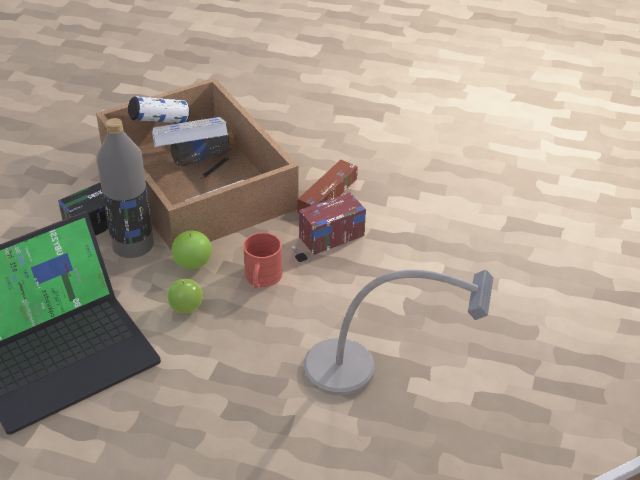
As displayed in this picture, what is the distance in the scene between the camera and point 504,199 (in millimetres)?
2187

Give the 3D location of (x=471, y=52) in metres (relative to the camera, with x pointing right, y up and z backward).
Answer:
(0.414, 0.512, -2.659)

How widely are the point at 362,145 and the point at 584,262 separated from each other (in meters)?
0.606

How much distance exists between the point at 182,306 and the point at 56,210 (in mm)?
455

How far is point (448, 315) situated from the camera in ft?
6.285

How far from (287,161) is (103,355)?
0.577 meters

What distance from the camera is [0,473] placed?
64.15 inches

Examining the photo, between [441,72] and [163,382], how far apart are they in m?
1.229

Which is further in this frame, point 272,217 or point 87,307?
point 272,217

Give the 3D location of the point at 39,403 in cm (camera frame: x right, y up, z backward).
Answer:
(-49.7, -29.0, -172.5)

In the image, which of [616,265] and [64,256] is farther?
[616,265]

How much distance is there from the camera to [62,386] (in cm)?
175.5

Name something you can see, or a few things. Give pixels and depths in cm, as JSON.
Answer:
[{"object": "laptop", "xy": [61, 324], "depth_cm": 186.7}, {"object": "book", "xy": [189, 131], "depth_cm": 203.7}]

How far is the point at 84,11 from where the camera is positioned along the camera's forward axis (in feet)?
9.193

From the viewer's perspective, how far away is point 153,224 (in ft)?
6.888

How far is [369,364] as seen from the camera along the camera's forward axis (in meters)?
1.795

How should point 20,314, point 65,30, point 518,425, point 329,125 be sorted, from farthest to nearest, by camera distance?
point 65,30 > point 329,125 > point 20,314 > point 518,425

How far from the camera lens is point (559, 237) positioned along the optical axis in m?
2.093
